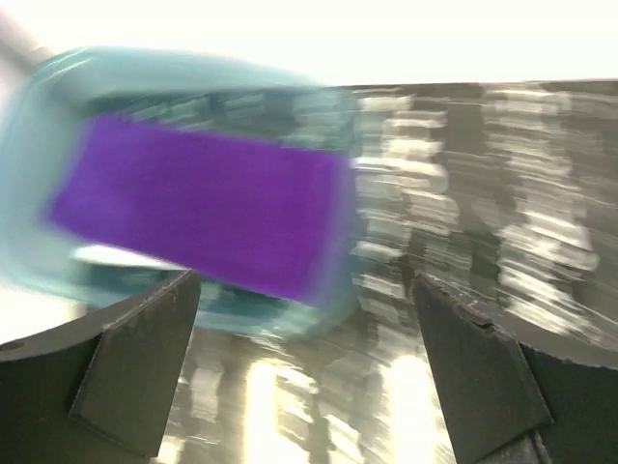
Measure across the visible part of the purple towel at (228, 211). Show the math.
True span ≈ 29.3 cm
Edge pixels: (64, 184), (342, 231)
Span in pixels = √((342 - 64)² + (231 - 184)²) = 282 px
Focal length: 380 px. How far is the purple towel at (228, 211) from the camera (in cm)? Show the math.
Distance from the camera = focal length · true span / span in pixels = 380 · 29.3 / 282 = 39.5 cm
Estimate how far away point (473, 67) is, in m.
0.412
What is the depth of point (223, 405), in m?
0.378
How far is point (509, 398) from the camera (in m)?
0.079
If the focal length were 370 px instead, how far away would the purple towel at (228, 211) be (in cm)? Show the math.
Distance from the camera = focal length · true span / span in pixels = 370 · 29.3 / 282 = 38.4 cm
